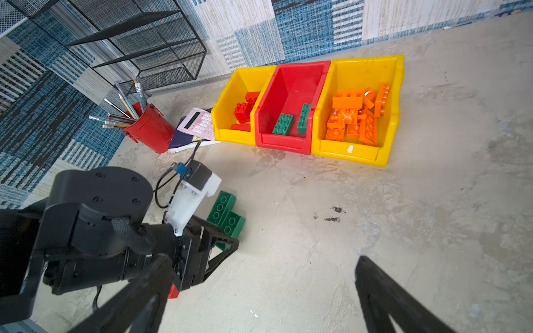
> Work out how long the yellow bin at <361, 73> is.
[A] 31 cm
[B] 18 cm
[B]
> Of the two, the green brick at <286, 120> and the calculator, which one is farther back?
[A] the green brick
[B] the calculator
[B]
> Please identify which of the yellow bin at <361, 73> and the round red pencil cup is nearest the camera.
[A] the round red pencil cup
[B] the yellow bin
[B]
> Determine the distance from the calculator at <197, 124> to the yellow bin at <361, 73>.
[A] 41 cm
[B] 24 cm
[A]
